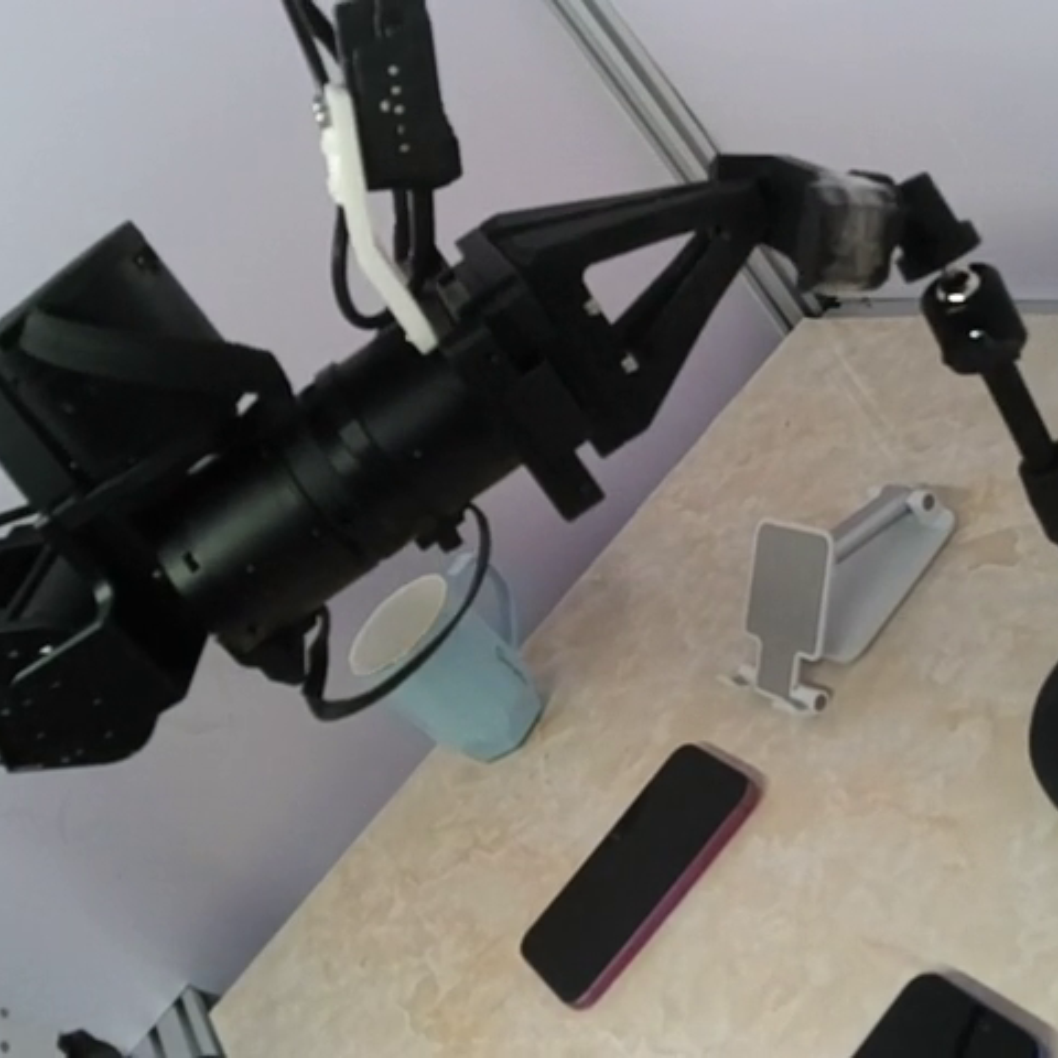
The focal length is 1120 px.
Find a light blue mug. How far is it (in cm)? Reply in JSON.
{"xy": [470, 695], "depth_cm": 68.9}
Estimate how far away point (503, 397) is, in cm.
28.7
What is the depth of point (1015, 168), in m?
0.678
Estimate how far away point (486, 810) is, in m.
0.700
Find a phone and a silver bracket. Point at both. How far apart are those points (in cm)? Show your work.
Phone: at (686, 814), depth ≈ 57.3 cm
Silver bracket: at (823, 589), depth ≈ 57.0 cm
Offset across the image ≈ 13.6 cm
Depth offset = 57.3 − 57.0 = 0.3 cm
Straight-line distance = √(offset across the image² + depth offset²) = √(13.6² + 0.3²) = 13.6 cm
